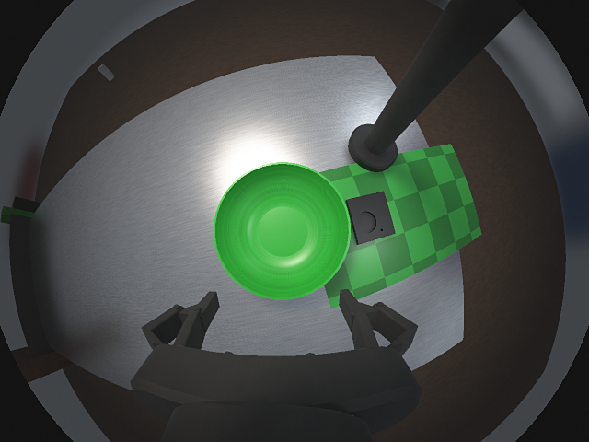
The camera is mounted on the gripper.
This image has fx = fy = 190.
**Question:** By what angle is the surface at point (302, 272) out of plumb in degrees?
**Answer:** 50

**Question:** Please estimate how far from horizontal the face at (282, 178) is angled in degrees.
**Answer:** 51

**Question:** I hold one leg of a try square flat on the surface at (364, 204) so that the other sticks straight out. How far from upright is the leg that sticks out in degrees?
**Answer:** 0

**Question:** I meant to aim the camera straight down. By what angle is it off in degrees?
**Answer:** 7

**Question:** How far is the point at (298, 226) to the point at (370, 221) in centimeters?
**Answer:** 11.7

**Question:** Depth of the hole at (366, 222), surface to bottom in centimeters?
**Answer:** 0.7

